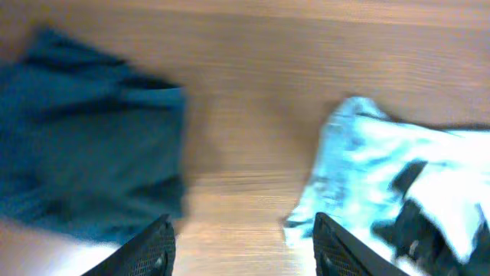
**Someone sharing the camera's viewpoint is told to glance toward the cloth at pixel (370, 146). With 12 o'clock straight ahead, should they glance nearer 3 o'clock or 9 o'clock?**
3 o'clock

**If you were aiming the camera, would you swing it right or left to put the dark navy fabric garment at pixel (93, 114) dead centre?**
Left

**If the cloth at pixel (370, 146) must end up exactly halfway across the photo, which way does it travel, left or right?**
Left

